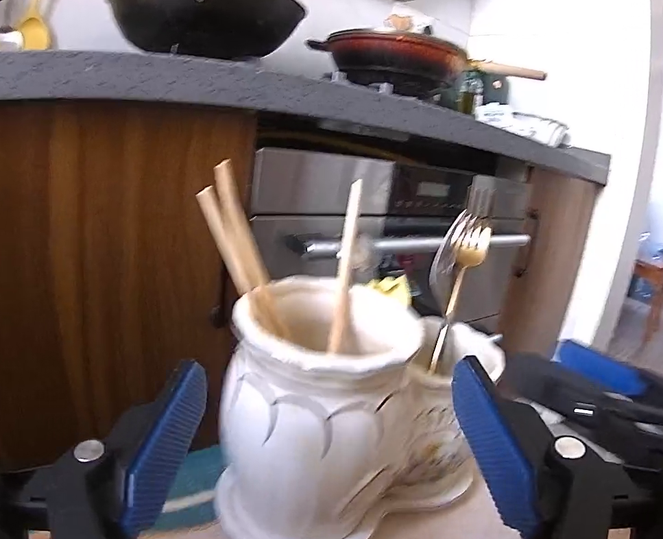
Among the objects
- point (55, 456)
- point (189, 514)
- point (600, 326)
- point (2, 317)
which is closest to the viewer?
point (189, 514)

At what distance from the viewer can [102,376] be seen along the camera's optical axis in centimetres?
41.5

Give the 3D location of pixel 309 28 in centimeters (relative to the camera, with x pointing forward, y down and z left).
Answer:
(98.8, -63.7, 5.6)

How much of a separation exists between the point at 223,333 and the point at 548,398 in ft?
1.299

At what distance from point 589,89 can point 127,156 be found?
1.214 meters

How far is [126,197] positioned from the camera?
37.6 cm

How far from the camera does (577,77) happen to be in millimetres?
1012

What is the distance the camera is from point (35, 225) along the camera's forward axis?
0.328 meters

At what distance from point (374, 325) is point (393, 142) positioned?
0.552 m

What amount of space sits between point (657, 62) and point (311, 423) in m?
1.367

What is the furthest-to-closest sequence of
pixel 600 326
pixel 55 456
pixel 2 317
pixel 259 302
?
pixel 600 326, pixel 55 456, pixel 2 317, pixel 259 302

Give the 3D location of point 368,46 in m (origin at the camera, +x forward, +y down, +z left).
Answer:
(0.759, -0.445, -0.075)

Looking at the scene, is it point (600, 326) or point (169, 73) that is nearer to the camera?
point (169, 73)

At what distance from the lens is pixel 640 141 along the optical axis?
89.1 cm

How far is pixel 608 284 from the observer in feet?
3.367

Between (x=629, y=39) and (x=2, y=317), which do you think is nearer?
(x=2, y=317)

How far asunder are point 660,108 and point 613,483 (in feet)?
4.667

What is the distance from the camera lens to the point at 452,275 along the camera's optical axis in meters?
0.298

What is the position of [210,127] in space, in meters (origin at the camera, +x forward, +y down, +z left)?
(0.401, -0.145, 0.123)

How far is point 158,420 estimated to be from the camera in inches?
3.44

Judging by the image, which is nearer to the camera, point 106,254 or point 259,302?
point 259,302

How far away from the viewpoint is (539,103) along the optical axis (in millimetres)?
1138

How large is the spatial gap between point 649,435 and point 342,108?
1.397 ft
